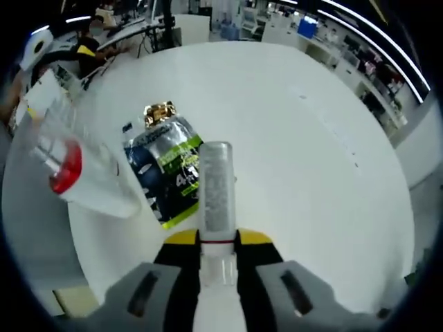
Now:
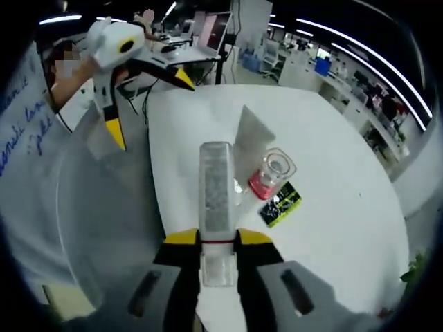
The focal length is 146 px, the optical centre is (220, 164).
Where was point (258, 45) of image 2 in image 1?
[235, 13]
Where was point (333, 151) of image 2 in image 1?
[311, 102]
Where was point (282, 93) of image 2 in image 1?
[241, 45]
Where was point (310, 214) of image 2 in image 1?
[252, 205]
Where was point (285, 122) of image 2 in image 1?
[232, 70]
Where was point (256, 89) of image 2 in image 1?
[205, 45]
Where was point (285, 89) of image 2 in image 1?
[248, 42]
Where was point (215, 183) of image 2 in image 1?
moved
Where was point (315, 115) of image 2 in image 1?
[285, 63]
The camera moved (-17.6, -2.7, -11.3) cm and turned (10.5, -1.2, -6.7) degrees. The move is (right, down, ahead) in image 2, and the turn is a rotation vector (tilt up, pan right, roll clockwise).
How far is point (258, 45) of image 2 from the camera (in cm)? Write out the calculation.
Match in image 1: (235, 13)
Lens distortion: too large to triangulate
Estimated depth ≈ 265.7 cm
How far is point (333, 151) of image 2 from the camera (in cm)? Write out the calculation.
Match in image 1: (311, 102)
Lens distortion: too large to triangulate
Estimated depth ≈ 44.1 cm
